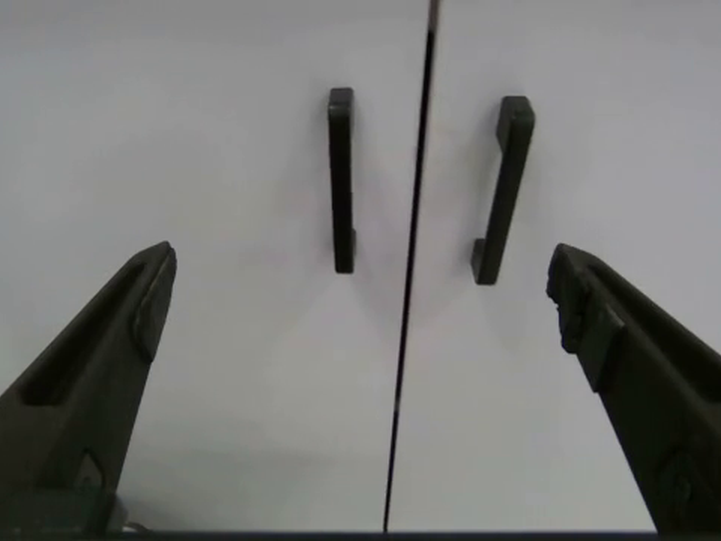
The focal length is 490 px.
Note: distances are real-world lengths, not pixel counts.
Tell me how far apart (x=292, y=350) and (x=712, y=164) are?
0.893 ft

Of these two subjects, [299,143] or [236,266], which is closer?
[299,143]

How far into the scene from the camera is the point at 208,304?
0.336 m

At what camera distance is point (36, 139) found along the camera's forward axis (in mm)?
262

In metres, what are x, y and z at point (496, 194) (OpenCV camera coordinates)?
(0.064, -0.036, 0.241)

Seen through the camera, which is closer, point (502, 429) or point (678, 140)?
point (678, 140)

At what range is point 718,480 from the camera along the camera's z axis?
0.244ft

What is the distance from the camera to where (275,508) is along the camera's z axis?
534mm

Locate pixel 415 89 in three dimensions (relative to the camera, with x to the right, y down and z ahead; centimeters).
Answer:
(2.5, -8.6, 23.4)

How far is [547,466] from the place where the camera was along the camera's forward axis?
0.425 m

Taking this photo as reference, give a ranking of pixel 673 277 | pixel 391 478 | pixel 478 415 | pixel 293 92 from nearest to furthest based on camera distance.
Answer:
pixel 293 92
pixel 673 277
pixel 478 415
pixel 391 478

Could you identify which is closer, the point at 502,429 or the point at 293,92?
the point at 293,92

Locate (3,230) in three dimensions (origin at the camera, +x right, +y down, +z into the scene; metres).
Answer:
(-0.234, -0.026, 0.305)

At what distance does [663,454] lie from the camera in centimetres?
8.8

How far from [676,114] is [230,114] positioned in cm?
21.2

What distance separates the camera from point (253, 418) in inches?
16.61

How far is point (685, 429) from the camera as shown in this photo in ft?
0.268

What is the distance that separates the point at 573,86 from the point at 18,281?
36.9 centimetres

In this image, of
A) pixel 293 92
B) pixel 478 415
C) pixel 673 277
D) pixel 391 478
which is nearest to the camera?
pixel 293 92

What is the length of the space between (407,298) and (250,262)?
10.4cm

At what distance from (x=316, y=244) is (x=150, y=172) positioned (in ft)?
0.339

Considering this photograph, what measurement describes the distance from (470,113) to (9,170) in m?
0.263

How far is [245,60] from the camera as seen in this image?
23.0 cm
